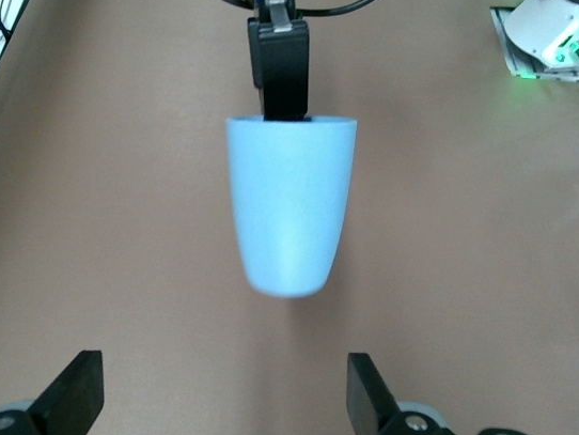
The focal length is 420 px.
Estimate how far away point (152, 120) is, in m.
0.68
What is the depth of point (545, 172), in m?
0.68
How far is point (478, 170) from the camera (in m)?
0.67
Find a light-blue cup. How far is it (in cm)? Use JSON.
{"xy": [288, 167], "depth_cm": 27.7}
